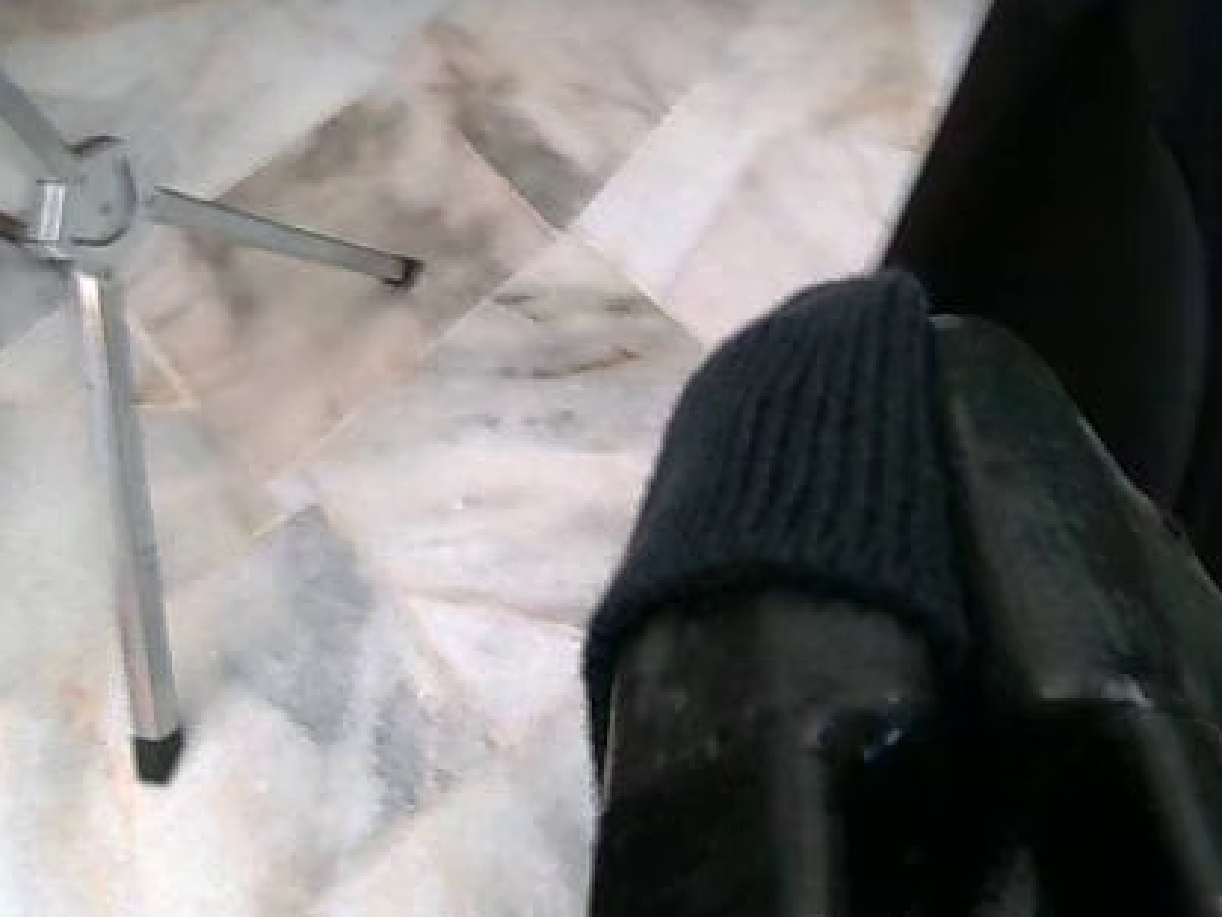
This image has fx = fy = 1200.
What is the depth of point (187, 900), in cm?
77.8
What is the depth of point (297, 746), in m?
0.830
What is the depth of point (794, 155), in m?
1.121
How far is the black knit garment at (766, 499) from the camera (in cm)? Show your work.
Physical span ≈ 1.8 cm
Endpoints: (640, 515), (945, 477)
Span in pixels = √((945 - 640)² + (515 - 477)²) = 307 px
Distance from the camera = focal length × physical span / span in pixels = 1200 × 1.8 / 307 = 7.0 cm
